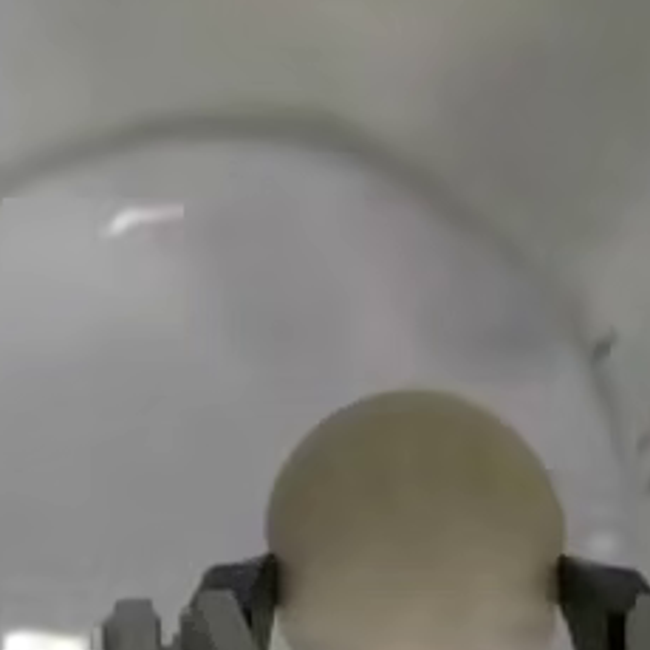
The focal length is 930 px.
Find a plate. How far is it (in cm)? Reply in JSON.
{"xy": [1, 487], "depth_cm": 35.3}
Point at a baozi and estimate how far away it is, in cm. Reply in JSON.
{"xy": [414, 524], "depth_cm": 22.8}
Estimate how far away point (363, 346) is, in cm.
37.6
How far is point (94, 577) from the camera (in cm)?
35.7
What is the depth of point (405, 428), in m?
0.235
